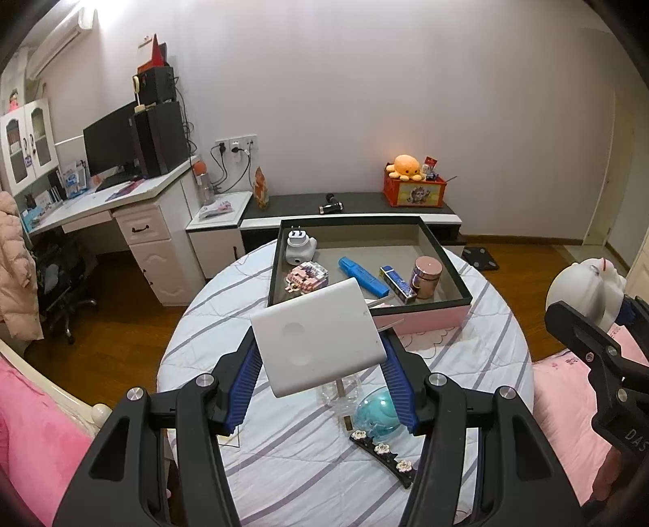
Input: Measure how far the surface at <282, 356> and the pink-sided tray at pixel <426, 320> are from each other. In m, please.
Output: 0.27 metres
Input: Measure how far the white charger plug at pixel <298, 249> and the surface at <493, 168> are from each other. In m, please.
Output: 1.68 metres
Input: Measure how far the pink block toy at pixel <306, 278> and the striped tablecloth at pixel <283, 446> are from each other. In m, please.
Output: 0.22 metres
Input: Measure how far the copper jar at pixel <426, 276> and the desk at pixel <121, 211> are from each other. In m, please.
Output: 1.23 metres
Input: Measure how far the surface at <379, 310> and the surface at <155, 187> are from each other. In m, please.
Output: 1.05 metres
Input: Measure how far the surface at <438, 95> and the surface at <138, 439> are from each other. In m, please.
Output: 1.63 metres
